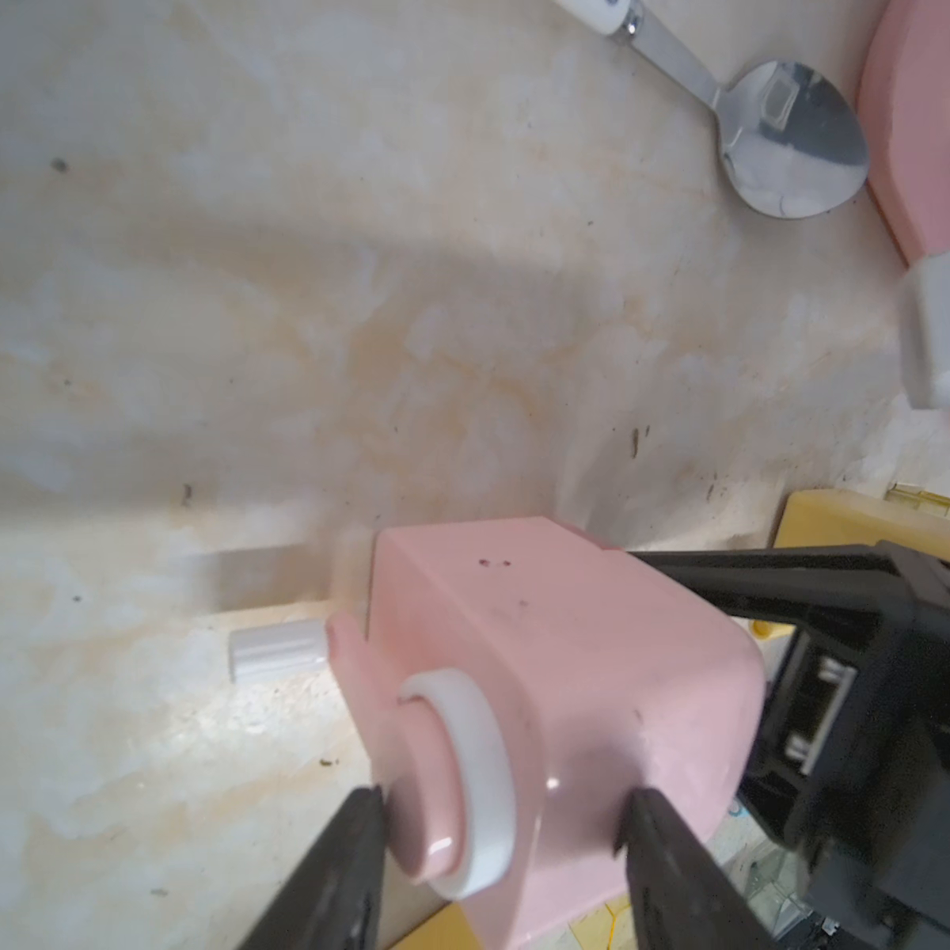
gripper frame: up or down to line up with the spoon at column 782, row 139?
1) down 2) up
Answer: 2
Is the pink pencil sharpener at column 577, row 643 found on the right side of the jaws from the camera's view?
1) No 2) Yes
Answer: 2
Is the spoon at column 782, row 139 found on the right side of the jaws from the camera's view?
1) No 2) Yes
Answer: 2
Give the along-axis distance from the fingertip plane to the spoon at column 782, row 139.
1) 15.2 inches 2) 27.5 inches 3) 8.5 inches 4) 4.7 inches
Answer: 4
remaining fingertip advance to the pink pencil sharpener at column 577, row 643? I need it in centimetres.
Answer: 1.6 centimetres
